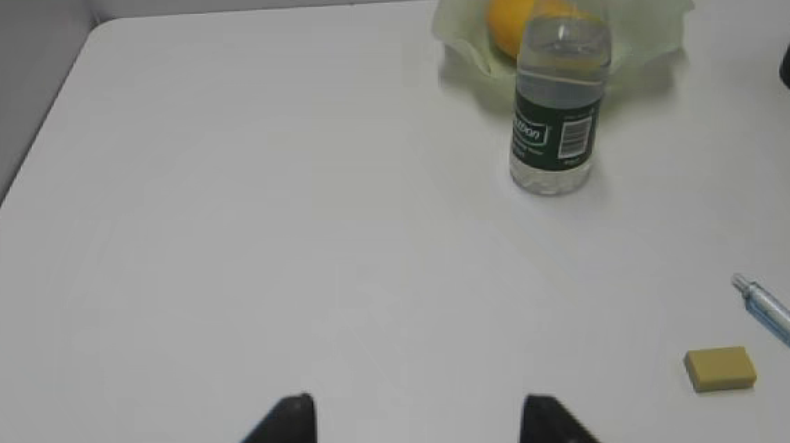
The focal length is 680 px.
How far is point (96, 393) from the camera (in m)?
0.404
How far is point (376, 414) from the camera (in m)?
0.385
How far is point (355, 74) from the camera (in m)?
0.607
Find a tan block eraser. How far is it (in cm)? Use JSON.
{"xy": [721, 366], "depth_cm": 38.2}
